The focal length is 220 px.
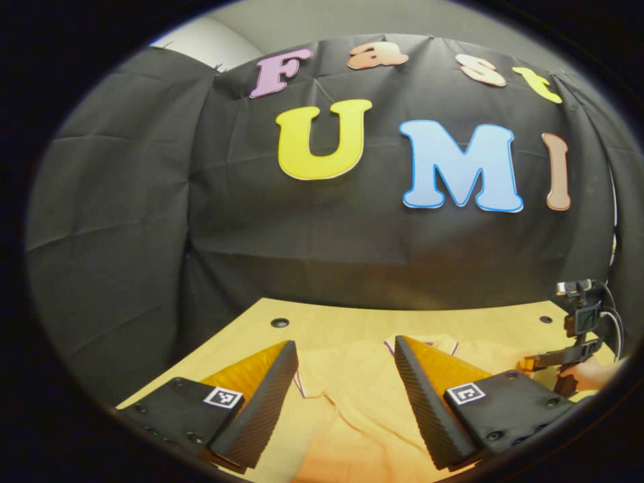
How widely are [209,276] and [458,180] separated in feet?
2.36

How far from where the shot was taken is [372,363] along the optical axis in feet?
0.81

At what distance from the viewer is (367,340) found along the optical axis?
0.30m

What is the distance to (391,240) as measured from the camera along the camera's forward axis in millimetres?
439

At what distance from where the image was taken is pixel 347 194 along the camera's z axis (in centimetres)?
45.0

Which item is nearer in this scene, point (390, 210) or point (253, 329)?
point (253, 329)

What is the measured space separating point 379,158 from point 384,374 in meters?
0.45

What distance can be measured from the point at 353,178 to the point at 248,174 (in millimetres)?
268

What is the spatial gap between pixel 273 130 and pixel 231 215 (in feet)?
0.90

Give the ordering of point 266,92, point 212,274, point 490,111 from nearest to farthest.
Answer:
point 490,111, point 266,92, point 212,274

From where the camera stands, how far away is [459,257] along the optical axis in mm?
401

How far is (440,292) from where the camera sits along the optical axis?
42.5cm

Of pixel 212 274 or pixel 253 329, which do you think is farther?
pixel 212 274

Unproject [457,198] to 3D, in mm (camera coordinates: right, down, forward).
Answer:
(282, -105, 379)

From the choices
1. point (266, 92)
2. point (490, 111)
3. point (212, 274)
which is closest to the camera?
point (490, 111)

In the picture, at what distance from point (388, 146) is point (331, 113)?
0.17 metres

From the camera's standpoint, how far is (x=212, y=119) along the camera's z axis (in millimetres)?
510

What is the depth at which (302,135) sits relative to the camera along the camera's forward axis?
17.52 inches

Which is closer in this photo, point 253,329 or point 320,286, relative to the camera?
point 253,329

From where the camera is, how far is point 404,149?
399 millimetres

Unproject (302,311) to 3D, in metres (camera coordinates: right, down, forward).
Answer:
(-0.042, 0.161, 0.413)

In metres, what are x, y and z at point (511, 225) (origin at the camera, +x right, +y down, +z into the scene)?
(0.430, -0.047, 0.348)

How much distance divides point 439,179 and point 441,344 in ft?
1.19
